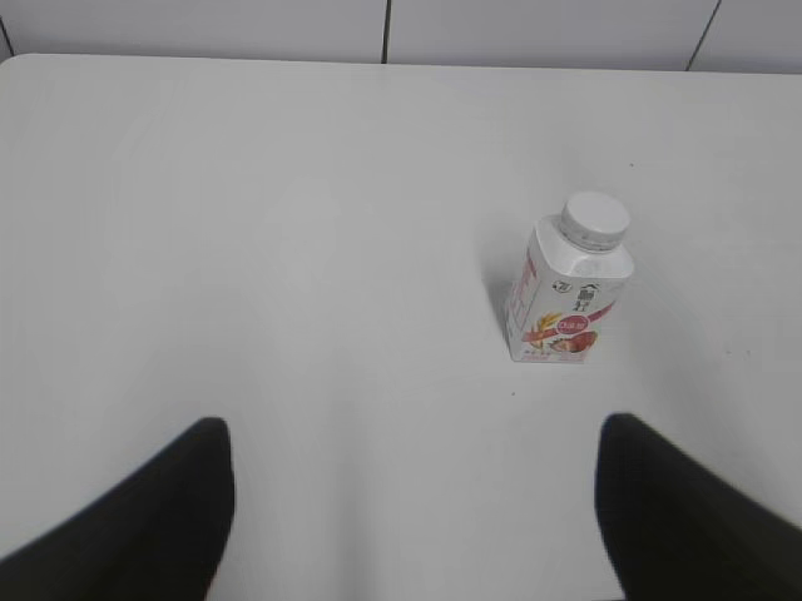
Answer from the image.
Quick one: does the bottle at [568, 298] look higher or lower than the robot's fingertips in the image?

The bottle at [568, 298] is higher in the image.

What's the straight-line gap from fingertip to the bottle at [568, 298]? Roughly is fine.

Distance is 10 in.

